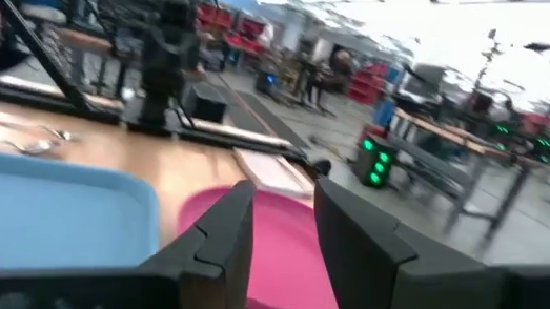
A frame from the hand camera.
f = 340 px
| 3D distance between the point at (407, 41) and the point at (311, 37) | 144 cm. |
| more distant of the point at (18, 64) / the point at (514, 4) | The point at (514, 4). |
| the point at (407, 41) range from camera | 518 cm. |
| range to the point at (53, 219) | 37 cm. |
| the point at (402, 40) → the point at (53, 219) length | 564 cm. |
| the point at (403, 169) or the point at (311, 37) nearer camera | The point at (403, 169). |
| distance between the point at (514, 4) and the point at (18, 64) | 512 cm. |
